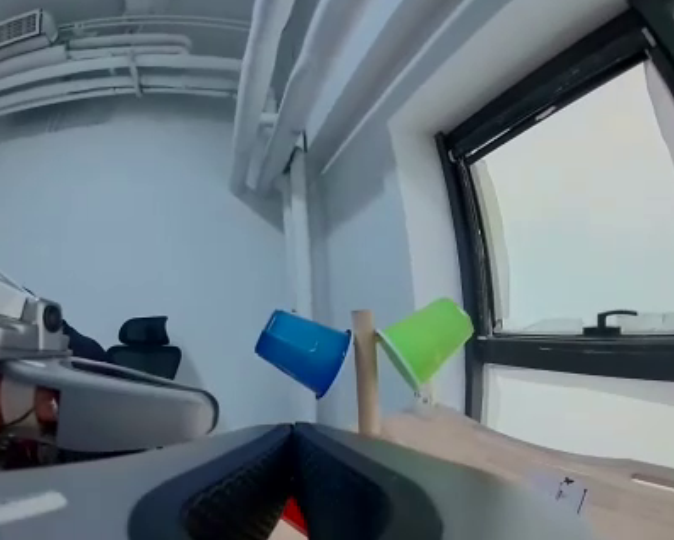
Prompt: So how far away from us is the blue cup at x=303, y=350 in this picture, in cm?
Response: The blue cup at x=303, y=350 sits about 21.3cm away.

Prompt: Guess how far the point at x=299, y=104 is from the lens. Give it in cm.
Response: It's 103.8cm away.

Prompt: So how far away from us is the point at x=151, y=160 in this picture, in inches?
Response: 61.2in from the camera.

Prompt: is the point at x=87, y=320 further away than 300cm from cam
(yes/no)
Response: no

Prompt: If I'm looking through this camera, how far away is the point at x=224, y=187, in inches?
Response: The depth is 69.8in.

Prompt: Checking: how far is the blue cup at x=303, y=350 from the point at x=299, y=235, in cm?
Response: Best guess: 124.0cm.

